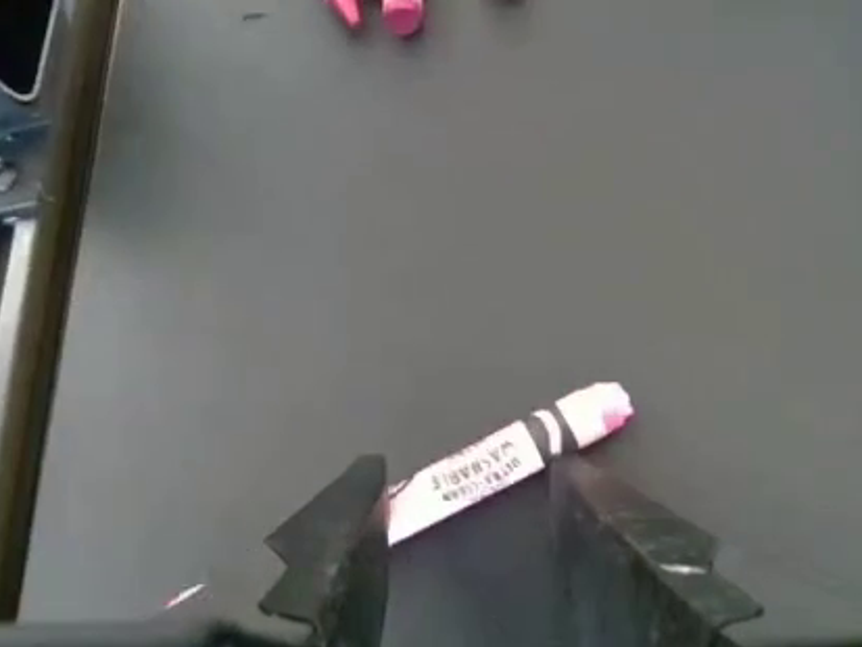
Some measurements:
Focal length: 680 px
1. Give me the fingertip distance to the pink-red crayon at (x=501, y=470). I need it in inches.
0.3
